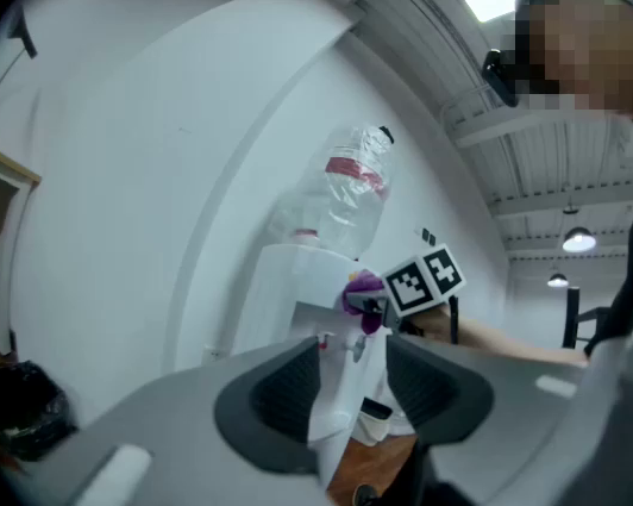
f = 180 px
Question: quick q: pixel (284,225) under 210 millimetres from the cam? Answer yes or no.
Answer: no

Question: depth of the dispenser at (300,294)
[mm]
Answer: 316 millimetres

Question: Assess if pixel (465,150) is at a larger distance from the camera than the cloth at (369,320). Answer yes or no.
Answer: yes

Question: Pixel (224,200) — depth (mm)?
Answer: 653 millimetres

